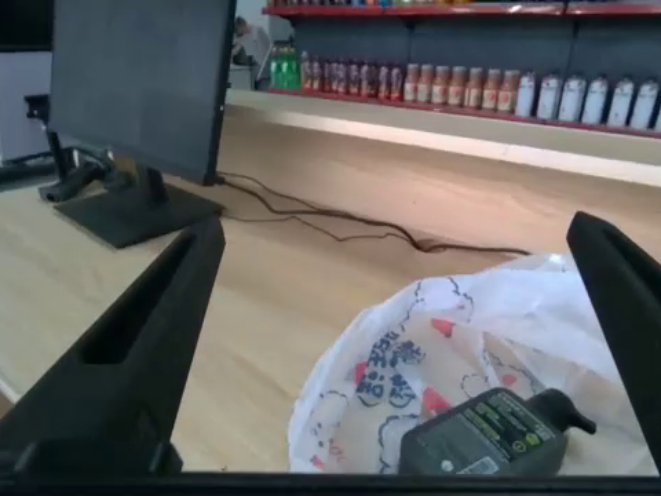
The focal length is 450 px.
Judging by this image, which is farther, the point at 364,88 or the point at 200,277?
the point at 364,88

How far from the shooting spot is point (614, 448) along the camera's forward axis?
26.0cm

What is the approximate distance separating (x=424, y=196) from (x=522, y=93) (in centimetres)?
133.2

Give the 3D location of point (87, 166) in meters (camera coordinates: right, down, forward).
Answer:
(-0.421, -0.143, 0.813)

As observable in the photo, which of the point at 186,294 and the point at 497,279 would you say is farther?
the point at 497,279

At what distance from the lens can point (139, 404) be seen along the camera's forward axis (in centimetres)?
7.6

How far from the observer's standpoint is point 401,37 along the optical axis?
2.075 metres

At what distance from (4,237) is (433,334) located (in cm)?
59.0

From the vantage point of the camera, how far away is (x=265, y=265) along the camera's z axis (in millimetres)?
519

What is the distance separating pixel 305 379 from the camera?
0.352 m

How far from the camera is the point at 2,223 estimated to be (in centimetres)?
67.7

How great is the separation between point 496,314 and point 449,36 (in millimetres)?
1906

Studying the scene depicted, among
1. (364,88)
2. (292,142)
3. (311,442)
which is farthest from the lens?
(364,88)

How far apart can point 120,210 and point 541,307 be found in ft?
1.901

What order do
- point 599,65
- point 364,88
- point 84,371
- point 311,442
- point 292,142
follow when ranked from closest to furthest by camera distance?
point 84,371 < point 311,442 < point 292,142 < point 599,65 < point 364,88

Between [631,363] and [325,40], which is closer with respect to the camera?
[631,363]

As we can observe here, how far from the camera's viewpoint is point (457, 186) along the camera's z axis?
575mm

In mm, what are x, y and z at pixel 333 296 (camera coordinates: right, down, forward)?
(4, 49, 453)

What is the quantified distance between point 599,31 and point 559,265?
1.682 metres

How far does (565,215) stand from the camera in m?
0.513

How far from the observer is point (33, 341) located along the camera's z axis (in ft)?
1.361

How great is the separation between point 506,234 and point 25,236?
24.87 inches

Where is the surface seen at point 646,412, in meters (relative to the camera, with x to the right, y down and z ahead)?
(0.062, 0.032, 0.083)
